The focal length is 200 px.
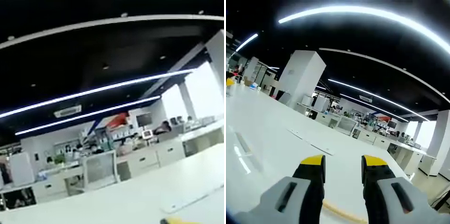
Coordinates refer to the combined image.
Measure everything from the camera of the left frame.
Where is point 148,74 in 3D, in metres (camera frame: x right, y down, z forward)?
(1.012, -1.023, 5.360)

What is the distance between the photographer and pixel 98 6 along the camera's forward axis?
254.3cm

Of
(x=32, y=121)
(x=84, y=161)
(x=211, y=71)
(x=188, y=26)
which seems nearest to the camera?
(x=84, y=161)

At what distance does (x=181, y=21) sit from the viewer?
344.9 cm

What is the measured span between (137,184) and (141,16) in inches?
104.72

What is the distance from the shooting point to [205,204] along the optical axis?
41.5 cm

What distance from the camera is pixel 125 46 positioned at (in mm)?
3645

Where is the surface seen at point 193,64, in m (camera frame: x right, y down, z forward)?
(2.469, -1.423, 5.574)

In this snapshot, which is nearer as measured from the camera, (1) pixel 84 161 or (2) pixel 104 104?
(1) pixel 84 161

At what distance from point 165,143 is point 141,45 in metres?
2.18

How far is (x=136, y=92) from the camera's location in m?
5.44

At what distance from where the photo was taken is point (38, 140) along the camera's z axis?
15.148 feet

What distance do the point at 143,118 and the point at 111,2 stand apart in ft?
10.24

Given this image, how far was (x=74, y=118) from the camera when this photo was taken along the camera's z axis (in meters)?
4.90

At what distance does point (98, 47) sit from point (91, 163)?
213.4 centimetres

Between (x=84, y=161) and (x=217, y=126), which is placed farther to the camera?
(x=217, y=126)

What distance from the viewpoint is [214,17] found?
3.29 meters

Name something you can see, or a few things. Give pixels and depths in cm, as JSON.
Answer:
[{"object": "flat strip", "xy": [201, 191], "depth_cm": 50.9}]
